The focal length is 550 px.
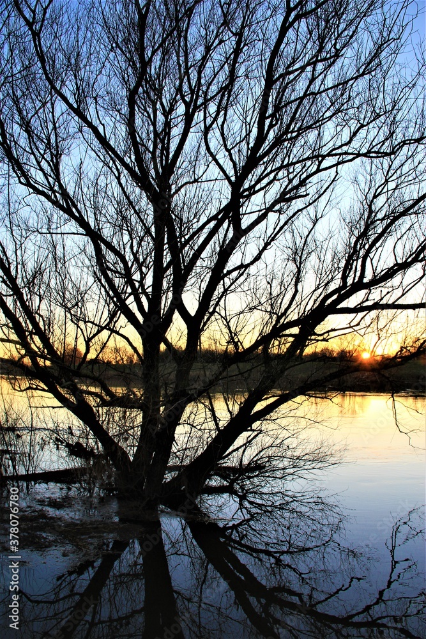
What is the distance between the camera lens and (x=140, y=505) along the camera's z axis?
5465 mm

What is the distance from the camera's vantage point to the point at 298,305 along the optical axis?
6008 millimetres

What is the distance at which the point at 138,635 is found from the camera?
10.9 ft

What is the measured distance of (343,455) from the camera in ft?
24.0

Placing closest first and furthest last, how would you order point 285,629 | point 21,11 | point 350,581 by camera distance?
point 285,629 → point 350,581 → point 21,11

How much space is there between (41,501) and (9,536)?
0.95 metres

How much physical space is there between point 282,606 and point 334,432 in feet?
16.3

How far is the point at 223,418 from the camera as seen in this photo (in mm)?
6344

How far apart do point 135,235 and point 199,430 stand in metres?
2.12

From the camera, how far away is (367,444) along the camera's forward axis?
8.13 m

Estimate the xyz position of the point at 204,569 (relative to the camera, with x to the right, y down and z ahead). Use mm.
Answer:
(-71, 1982, 4324)

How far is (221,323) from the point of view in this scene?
5.83 meters

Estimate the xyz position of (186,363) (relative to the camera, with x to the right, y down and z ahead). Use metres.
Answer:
(-0.28, 0.46, 5.61)

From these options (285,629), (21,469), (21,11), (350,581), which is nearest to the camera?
(285,629)

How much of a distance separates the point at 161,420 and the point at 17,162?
9.88 feet

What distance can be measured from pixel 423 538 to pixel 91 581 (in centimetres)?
290

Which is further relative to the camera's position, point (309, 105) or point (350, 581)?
point (309, 105)

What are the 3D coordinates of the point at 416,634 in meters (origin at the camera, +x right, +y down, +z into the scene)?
(1.27, 1.96, 3.40)

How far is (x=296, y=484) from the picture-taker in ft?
21.2

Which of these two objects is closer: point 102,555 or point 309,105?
point 102,555

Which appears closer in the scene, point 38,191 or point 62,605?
point 62,605

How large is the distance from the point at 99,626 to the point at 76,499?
2.42 metres

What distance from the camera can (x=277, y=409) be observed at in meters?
6.66
